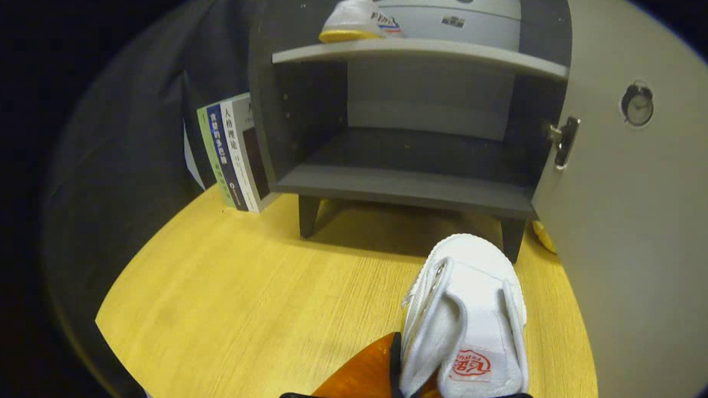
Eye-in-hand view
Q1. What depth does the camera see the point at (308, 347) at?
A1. Roughly 9.8 inches.

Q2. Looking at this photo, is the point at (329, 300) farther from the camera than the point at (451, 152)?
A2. No.

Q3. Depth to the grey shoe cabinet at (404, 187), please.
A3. Roughly 12.1 inches.

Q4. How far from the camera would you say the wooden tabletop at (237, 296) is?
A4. Roughly 12.8 inches.

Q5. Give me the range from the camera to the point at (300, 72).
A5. Roughly 12.7 inches.

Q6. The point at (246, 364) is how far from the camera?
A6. Roughly 9.1 inches.

